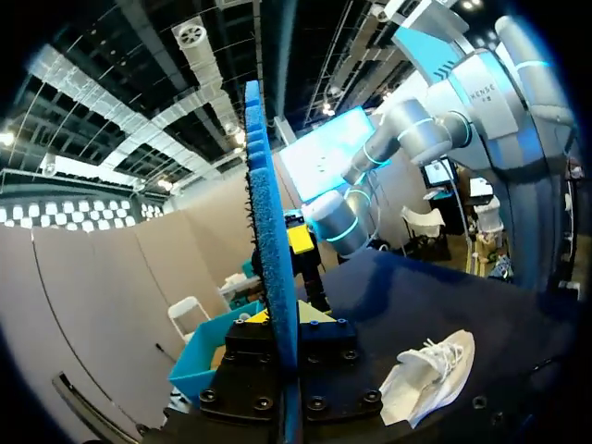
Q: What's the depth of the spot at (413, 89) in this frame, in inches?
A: 81.0 in
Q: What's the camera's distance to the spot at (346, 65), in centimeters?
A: 436.2 cm
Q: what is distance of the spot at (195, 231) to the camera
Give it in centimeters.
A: 253.9 cm
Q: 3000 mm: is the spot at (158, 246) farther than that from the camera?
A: no
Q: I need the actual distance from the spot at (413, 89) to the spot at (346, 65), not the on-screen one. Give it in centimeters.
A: 367.6 cm
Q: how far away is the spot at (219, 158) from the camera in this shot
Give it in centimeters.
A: 705.9 cm
